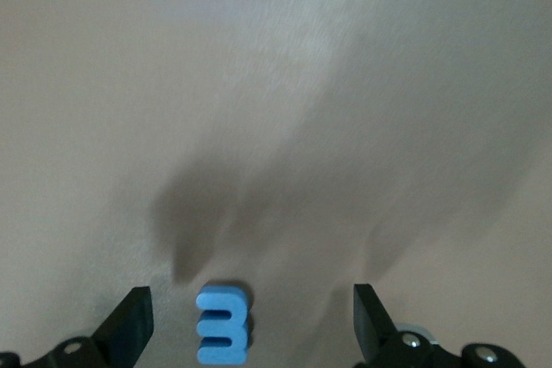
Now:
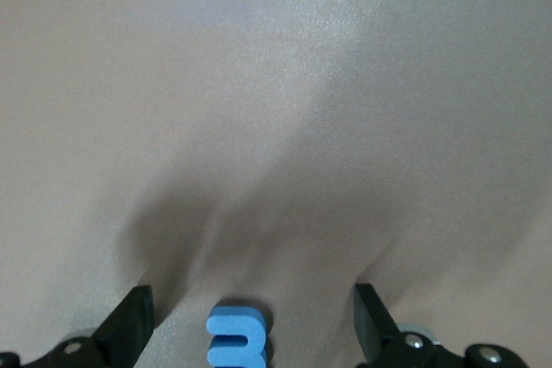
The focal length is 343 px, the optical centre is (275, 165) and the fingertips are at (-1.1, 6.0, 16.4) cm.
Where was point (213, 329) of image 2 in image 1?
[202, 305]
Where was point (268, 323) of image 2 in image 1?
[249, 300]
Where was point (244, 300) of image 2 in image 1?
[230, 281]
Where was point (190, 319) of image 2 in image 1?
[182, 296]
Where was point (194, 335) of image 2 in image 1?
[186, 311]
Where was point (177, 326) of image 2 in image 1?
[170, 302]
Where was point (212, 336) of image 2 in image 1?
[201, 311]
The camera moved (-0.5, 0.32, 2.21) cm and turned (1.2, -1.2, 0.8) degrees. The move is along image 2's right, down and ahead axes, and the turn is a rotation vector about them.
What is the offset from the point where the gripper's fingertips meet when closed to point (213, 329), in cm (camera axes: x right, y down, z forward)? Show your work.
In image 1: (202, 305)
Lens distortion: small
Without the rotation = (202, 305) rotated by (-1.2, 1.2, -0.8) degrees = (211, 314)
Disparity in y = 314 − 329 = -15 px
Pixels from centre = 314 − 165 = 149 px
Depth = (focal length × move down − pixels from centre × move ahead) ÷ disparity = (343 × 0.32 − 149 × 2.21) ÷ (-15) = (109.76 − 329.29) ÷ (-15) = -219.53 ÷ (-15) = 14.6 cm
Right of the camera = (x − centre x) × depth ÷ focal length = (213 − 275) × 14.6 ÷ 343 = -2.6 cm
Down from the camera = (y − centre y) × depth ÷ focal length = (329 − 165) × 14.6 ÷ 343 = 7.0 cm
From the fingertips = (right, down, depth) − fingertips = (-2.6, 7.0, 14.6) − (-1.1, 6.0, 16.4) = (-1.5, 1.0, -1.8) cm
Would the fingertips close on that exact spot? yes
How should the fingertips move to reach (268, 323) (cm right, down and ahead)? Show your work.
In image 1: (249, 300)
Lens distortion: small
Without the rotation = (249, 300) rotated by (-1.2, 1.2, -0.8) degrees = (258, 308)
Disparity in y = 308 − 323 = -15 px
Pixels from centre = 308 − 165 = 143 px
Depth = (focal length × move down − pixels from centre × move ahead) ÷ disparity = (343 × 0.32 − 143 × 2.21) ÷ (-15) = (109.76 − 316.03) ÷ (-15) = -206.27 ÷ (-15) = 13.8 cm
Right of the camera = (x − centre x) × depth ÷ focal length = (268 − 275) × 13.8 ÷ 343 = -0.3 cm
Down from the camera = (y − centre y) × depth ÷ focal length = (323 − 165) × 13.8 ÷ 343 = 6.4 cm
From the fingertips = (right, down, depth) − fingertips = (-0.3, 6.4, 13.8) − (-1.1, 6.0, 16.4) = (0.8, 0.4, -2.6) cm
Would the fingertips close on that exact spot? maybe
